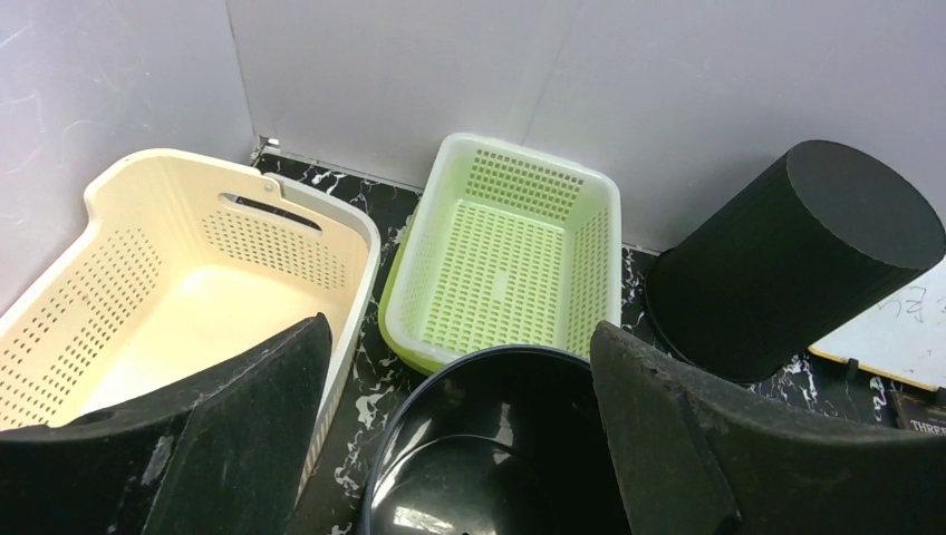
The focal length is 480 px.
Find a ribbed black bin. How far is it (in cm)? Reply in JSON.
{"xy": [826, 234], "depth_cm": 48.2}
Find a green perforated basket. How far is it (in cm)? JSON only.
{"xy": [503, 279], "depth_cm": 68.8}
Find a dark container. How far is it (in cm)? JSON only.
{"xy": [491, 467], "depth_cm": 55.5}
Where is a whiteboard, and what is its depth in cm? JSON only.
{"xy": [895, 337], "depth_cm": 71.2}
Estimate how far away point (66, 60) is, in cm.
38.6
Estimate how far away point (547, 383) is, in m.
0.401
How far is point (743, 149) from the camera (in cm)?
64.6
